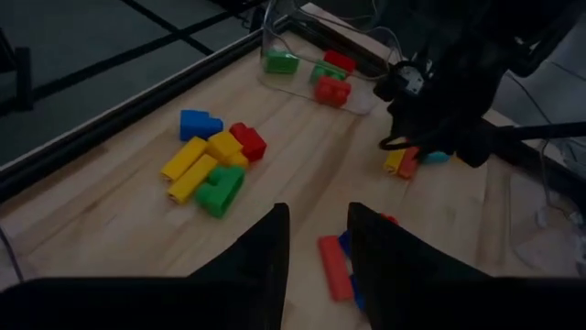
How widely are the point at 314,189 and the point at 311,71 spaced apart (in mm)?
295

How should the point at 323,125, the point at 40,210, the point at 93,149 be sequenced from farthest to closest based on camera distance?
the point at 323,125 → the point at 93,149 → the point at 40,210

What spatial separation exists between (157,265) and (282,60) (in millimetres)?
412

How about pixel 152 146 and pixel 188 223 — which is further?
pixel 152 146

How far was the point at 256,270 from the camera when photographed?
0.199 ft

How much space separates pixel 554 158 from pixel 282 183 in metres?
0.646

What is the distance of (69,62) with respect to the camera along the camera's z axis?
152.8 centimetres

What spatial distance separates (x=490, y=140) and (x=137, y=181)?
47.5 cm

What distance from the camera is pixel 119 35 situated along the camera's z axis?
1758mm

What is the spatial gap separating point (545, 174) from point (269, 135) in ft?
1.969

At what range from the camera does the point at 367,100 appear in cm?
61.5

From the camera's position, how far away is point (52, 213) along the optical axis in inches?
12.54

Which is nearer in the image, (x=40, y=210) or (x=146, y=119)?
(x=40, y=210)

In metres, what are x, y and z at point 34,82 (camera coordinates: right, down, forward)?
(-1.246, -0.410, 1.402)

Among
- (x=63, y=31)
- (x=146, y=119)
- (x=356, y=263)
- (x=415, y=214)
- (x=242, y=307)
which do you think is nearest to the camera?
(x=242, y=307)

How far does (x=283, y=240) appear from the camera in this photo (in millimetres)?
82

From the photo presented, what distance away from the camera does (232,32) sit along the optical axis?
2101mm

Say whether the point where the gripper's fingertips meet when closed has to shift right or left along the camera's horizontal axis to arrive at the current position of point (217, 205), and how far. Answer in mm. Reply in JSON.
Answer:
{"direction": "left", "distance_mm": 101}

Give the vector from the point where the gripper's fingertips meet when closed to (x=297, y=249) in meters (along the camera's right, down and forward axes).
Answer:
(-0.008, 0.085, 0.266)

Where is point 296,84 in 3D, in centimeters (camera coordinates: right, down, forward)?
(0.2, -16.1, 57.7)

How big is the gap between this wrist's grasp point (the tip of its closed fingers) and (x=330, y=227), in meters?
0.308

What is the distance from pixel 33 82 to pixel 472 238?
1867 mm

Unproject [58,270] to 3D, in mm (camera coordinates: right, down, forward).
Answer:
(-234, 101, 289)

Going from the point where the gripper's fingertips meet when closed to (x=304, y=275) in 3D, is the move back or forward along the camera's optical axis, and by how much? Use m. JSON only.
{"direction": "forward", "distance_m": 0.248}

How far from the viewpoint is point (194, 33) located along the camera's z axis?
197.1 cm

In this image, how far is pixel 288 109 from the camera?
53.0 centimetres
